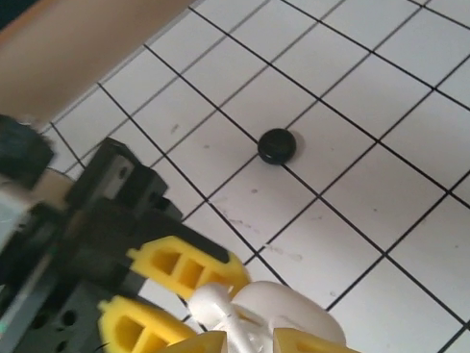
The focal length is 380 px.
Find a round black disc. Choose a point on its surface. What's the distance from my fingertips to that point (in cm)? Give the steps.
Where the fingertips would meet: pixel (250, 349), depth ≈ 9.3 cm
Round black disc: pixel (277, 146), depth ≈ 47.0 cm
Ahead = object depth − fingertip depth = 47.0 − 9.3 = 37.7 cm
Right of the fingertips ≈ 4.2 cm
Down from the fingertips ≈ -11.1 cm
Straight-line distance = √(ahead² + right² + down²) = √(37.7² + 4.2² + (-11.1)²) = 39.5 cm
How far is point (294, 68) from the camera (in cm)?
53.4
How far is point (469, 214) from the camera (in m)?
0.400
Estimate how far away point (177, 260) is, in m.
0.158
